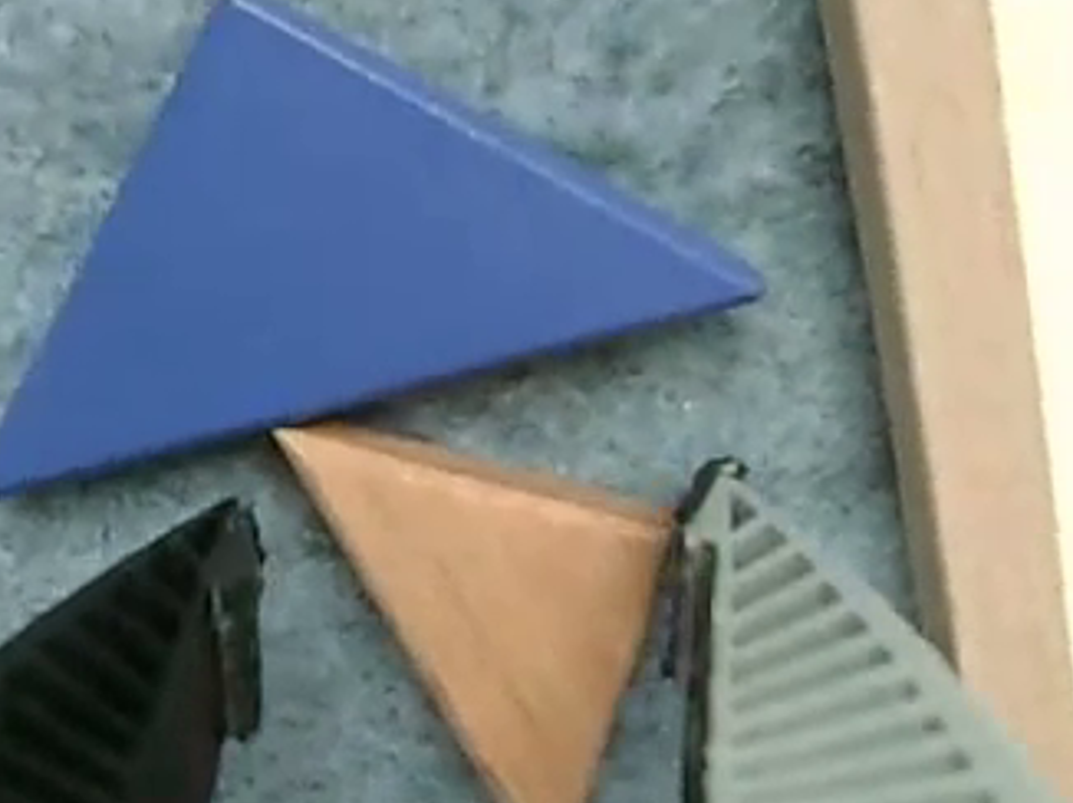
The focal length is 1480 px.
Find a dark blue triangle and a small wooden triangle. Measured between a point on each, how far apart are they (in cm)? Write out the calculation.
Dark blue triangle: pixel (324, 241), depth: about 11.4 cm
Small wooden triangle: pixel (515, 577), depth: about 12.1 cm
Gap in the image plane: about 3.1 cm
Depth gap = 12.1 - 11.4 = 0.7 cm
Distance = sqrt(gap in the image plane^2 + depth gap^2) = sqrt(3.1^2 + 0.7^2) = 3.2 cm
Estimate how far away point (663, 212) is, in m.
0.12
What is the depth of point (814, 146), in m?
0.12
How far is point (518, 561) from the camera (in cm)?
12.1
